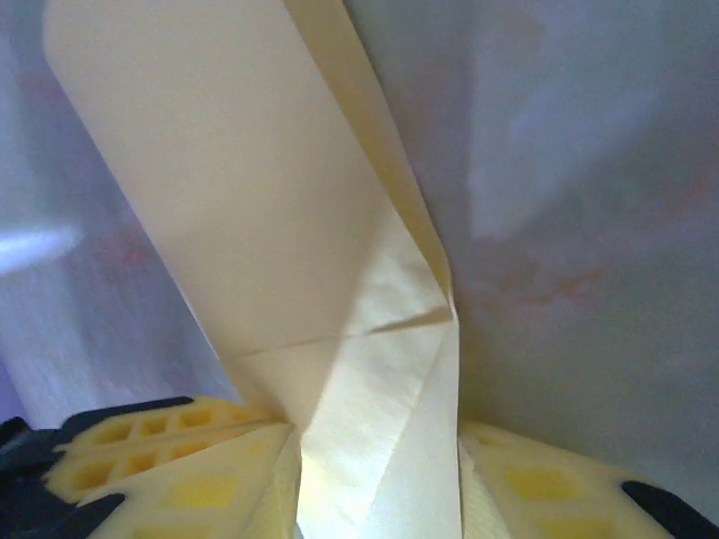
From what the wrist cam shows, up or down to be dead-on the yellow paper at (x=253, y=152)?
Looks like up.
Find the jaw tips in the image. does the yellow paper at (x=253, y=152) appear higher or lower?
In the image, the yellow paper at (x=253, y=152) appears higher than the jaw tips.
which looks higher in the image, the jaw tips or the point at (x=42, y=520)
In the image, the jaw tips appear higher than the point at (x=42, y=520).
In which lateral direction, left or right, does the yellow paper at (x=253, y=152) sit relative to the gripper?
From what I can see, left.
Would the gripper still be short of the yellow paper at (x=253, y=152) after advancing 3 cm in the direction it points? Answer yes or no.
yes
